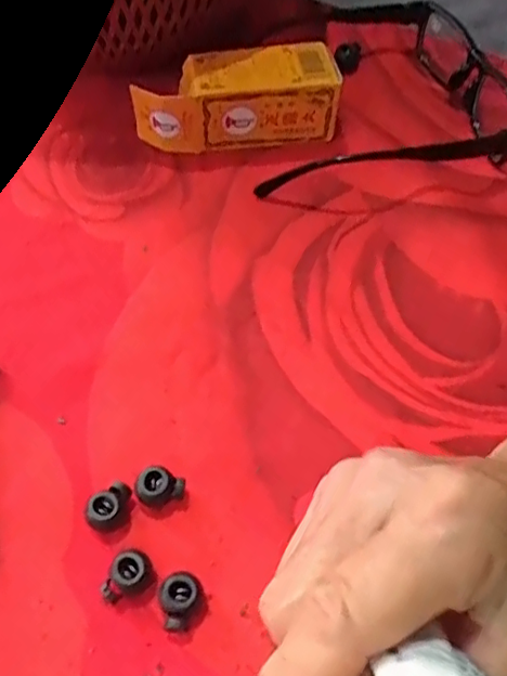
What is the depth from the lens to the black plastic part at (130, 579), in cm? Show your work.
Edge pixels: (128, 548), (128, 596)
Physical span across the view ≈ 1.7 cm
Span in the image = 596 − 548 = 48 px
Focal length ≈ 630 px
Distance = focal length × physical span ÷ span in the image = 630 × 1.7 ÷ 48 = 22.3 cm
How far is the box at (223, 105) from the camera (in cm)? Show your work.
Edge pixels: (133, 110), (341, 89)
Physical span across the view ≈ 11.8 cm
Span in the image = √((341 − 133)² + (110 − 89)²) = 209 px
Distance = focal length × physical span ÷ span in the image = 630 × 11.8 ÷ 209 = 35.6 cm
